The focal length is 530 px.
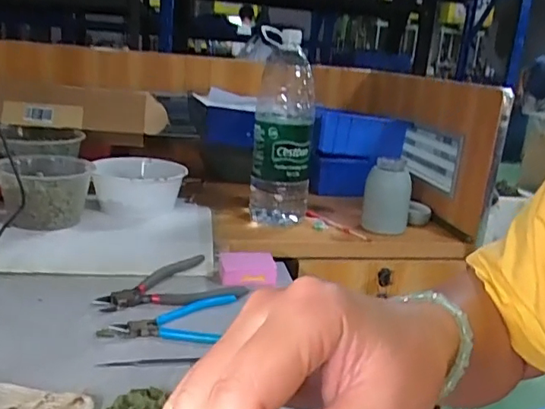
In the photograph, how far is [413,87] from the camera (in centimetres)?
113.5

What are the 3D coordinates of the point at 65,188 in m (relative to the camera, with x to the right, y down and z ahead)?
(-0.309, -0.024, 0.788)

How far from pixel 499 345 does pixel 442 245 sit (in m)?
0.58

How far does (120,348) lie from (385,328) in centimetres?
40.1

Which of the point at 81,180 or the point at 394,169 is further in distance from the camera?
the point at 394,169

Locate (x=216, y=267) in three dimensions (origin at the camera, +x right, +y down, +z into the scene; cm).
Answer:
(-8.1, 9.1, 76.2)

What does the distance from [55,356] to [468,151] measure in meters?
0.72

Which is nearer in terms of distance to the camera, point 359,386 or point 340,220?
point 359,386

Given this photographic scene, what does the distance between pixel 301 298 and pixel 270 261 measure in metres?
0.55

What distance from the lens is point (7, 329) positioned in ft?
1.82

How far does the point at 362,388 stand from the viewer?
0.18 m

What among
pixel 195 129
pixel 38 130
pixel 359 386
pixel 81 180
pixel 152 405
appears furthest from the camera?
pixel 195 129

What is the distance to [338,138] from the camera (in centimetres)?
108.6

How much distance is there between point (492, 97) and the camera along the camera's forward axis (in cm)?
88.4

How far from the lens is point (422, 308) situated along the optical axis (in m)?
0.26

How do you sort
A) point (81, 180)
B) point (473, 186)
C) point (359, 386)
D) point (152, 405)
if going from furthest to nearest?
point (473, 186) > point (81, 180) > point (152, 405) > point (359, 386)

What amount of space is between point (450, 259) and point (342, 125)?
1.149 feet

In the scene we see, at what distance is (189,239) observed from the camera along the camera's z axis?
31.86 inches

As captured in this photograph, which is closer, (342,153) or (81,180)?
(81,180)

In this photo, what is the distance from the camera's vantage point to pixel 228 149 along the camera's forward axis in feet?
3.69

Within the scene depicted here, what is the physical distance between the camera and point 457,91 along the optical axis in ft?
3.23

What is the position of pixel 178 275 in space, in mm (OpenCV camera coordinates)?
(-126, 95, 705)

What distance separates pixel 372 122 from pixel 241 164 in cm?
29.7
